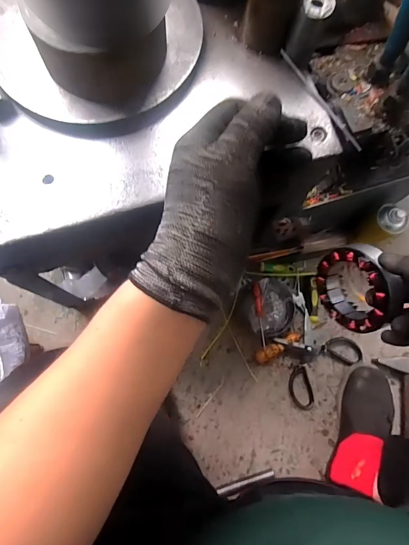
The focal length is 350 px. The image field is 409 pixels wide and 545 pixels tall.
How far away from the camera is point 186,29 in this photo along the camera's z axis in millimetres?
426

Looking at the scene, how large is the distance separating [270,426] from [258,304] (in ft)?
0.851

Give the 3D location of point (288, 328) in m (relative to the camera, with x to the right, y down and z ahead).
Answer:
(0.188, 0.126, 0.815)

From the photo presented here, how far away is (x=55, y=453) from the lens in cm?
21.1

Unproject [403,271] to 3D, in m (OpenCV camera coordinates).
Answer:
(0.219, -0.002, 0.404)

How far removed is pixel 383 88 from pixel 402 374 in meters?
0.583

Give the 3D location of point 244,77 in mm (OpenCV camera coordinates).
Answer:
(49, -245, 435)

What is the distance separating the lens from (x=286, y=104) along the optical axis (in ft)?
1.425

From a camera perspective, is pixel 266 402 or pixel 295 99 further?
pixel 266 402

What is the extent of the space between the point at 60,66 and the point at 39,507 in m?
0.415

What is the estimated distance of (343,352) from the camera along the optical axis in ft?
2.650

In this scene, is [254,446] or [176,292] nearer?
[176,292]

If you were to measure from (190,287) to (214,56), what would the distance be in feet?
1.207

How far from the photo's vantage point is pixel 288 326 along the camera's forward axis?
0.785 metres

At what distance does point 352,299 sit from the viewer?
535mm

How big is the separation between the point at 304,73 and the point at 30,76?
33.7 centimetres

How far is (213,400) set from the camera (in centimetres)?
76.9

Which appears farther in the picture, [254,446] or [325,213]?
[325,213]

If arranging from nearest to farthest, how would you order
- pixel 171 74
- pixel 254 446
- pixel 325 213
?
pixel 171 74, pixel 254 446, pixel 325 213

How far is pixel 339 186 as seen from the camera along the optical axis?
0.622 m

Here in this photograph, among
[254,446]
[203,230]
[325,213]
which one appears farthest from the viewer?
[325,213]

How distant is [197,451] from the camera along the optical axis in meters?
0.743

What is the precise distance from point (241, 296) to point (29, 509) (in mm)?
616
